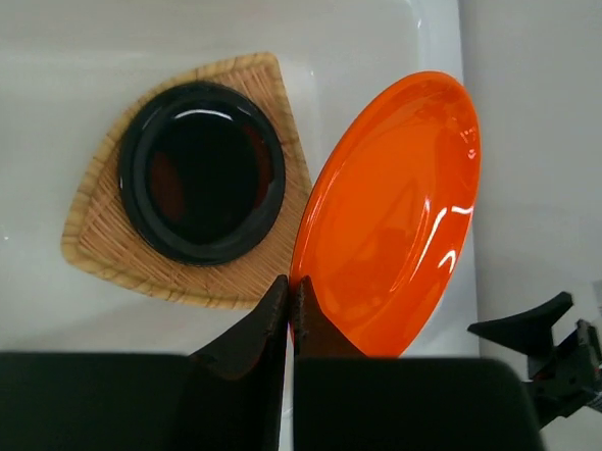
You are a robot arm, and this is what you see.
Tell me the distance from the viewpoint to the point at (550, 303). 45.8 cm
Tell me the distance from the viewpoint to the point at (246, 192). 36.2 cm
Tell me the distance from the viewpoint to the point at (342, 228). 17.7 cm
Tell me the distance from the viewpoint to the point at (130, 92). 31.6 cm
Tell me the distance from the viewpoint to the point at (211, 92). 32.6 cm
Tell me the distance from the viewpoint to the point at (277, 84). 35.8 cm
